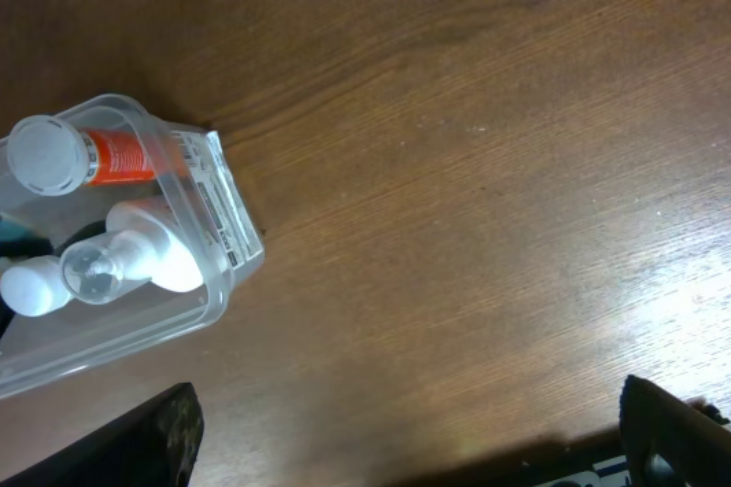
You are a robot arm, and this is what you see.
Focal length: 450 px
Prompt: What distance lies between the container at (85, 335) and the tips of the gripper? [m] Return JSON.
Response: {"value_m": 0.383}

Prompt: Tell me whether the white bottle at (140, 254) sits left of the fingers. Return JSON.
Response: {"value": true}

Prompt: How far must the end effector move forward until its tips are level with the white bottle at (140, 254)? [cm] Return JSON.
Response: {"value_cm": 12.5}

